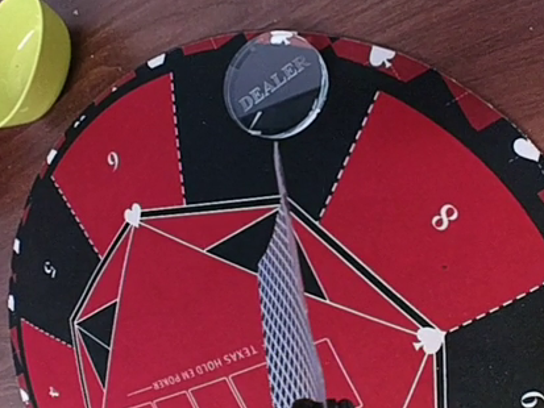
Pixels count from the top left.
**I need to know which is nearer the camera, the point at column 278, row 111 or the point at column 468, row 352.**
The point at column 468, row 352.

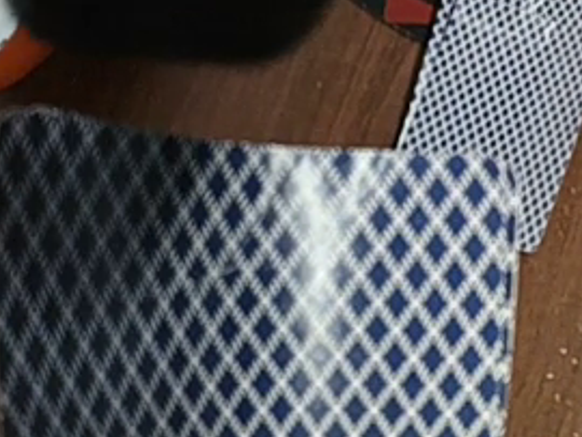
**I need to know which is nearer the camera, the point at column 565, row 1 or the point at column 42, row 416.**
The point at column 42, row 416.

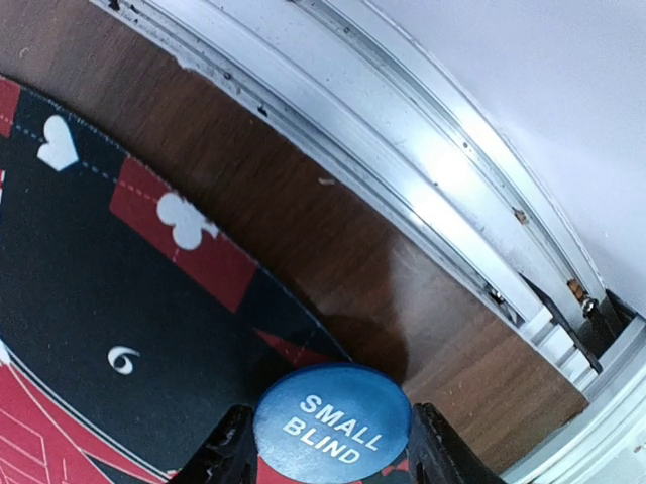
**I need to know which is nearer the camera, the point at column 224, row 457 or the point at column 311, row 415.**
The point at column 224, row 457.

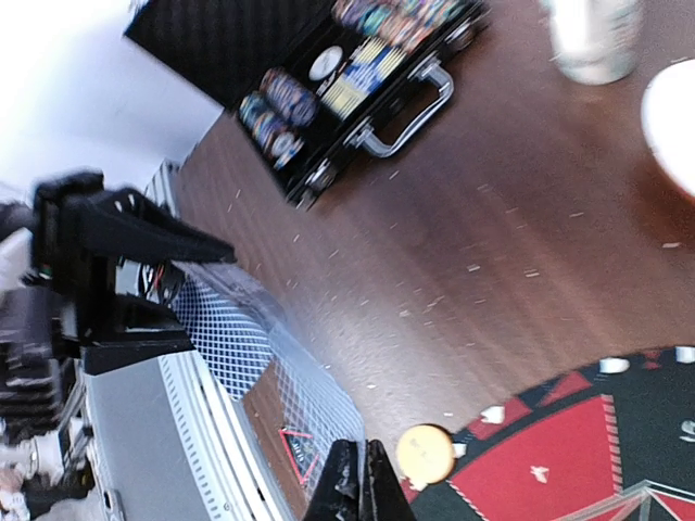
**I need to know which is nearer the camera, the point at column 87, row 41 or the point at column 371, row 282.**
The point at column 371, row 282.

